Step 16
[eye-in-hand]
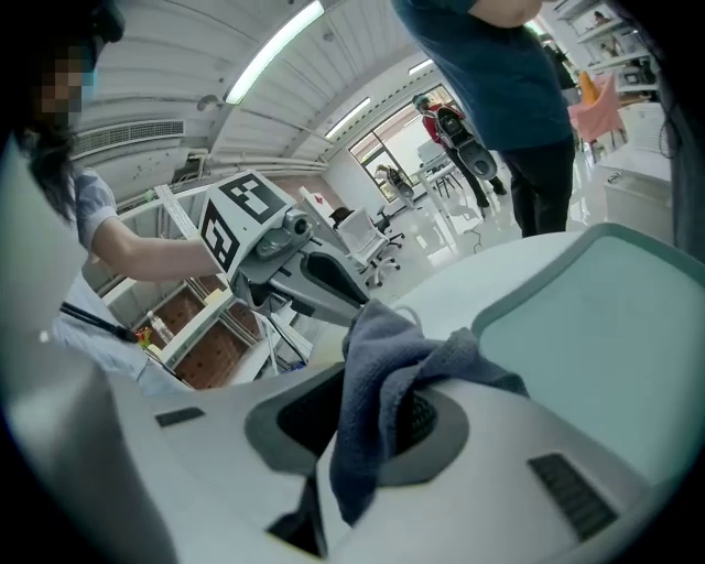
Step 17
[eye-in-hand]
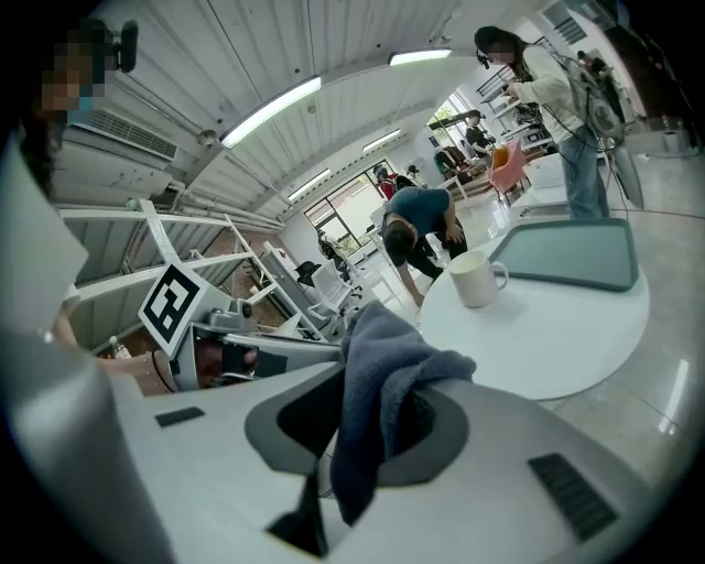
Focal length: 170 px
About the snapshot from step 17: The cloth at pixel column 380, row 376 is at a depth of 0.07 m.
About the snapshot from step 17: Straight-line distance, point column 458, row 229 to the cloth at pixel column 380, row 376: 1.31 m.
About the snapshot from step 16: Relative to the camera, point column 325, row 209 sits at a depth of 2.41 m.
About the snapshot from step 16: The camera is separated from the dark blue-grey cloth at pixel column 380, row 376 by 0.07 m.
